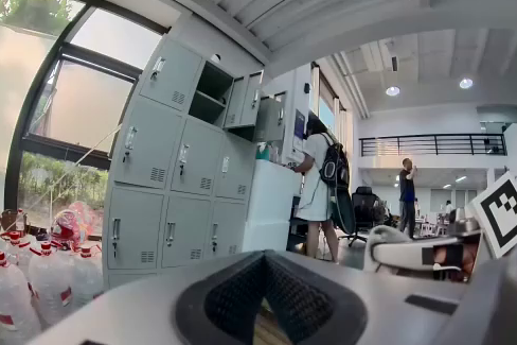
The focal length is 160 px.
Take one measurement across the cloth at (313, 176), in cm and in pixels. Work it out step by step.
True span ≈ 88.1 cm
Edge pixels: (312, 220), (315, 134)
Span in the image = √((315 − 312)² + (220 − 134)²) = 86 px
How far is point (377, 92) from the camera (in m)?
4.815
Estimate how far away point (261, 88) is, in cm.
97.4
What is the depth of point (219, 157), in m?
1.036
